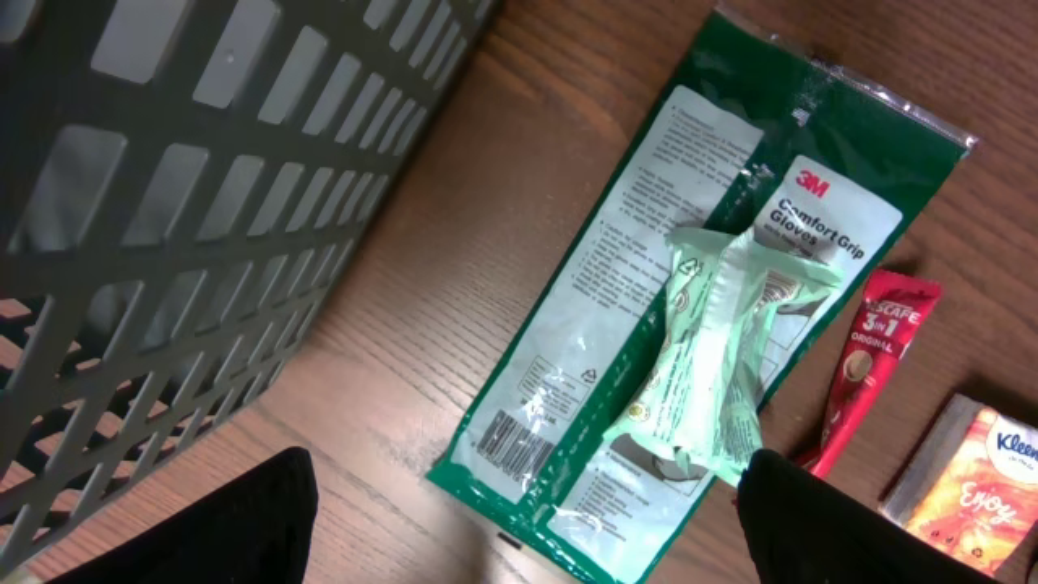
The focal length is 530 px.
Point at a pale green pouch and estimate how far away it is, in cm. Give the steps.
Position in the image: (737, 281)
Edges: (677, 462), (760, 245)
Apparent size = √((760 - 677)² + (462 - 245)²) = 232 px
Actual size ≈ 11.2 cm
Distance = focal length × actual size / apparent size = 530 × 11.2 / 232 = 25.6 cm
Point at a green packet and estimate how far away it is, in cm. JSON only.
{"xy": [784, 151], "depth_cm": 26.1}
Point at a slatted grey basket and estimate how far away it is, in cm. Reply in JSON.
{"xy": [214, 120], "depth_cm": 11.5}
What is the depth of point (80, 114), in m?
0.084
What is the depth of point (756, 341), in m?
0.263
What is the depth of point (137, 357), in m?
0.144
